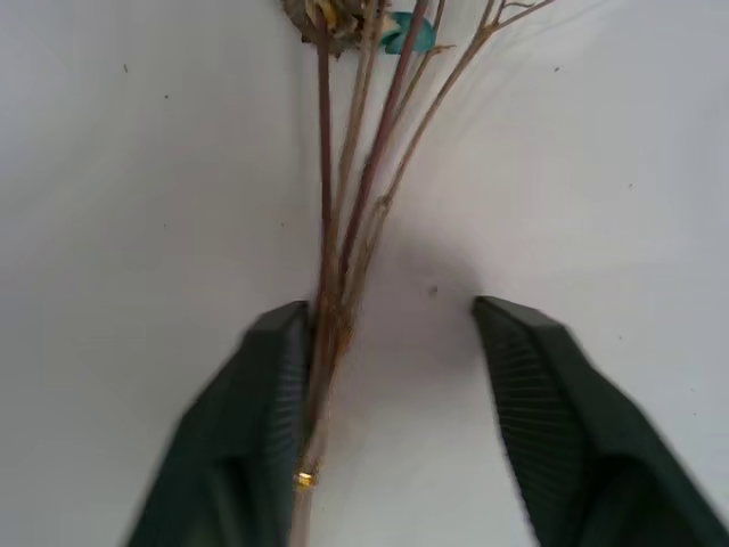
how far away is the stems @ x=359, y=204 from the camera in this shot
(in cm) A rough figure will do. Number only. 10
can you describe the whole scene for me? a bunch of thin, dried brown and reddish stems lies on a pale surface, gathered close together lower down and spreading apart toward the top. at the top edge there's part of a dried brownish flower head and a small teal piece. two dark, blurry gripper fingers reach in from the bottom, one on each side.
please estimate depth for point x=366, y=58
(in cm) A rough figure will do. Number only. 10
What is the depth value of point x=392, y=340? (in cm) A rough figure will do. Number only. 11
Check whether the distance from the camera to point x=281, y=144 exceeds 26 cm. no
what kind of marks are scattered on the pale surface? tiny dark specks
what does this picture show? it shows a close-up of some dried plant stems on a whitish surface, with a dark gripper's two fingers at the bottom.
